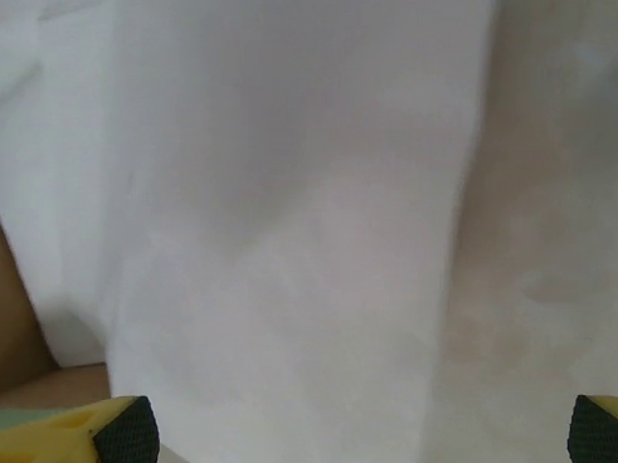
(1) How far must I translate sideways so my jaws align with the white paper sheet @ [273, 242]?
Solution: 3 cm to the left.
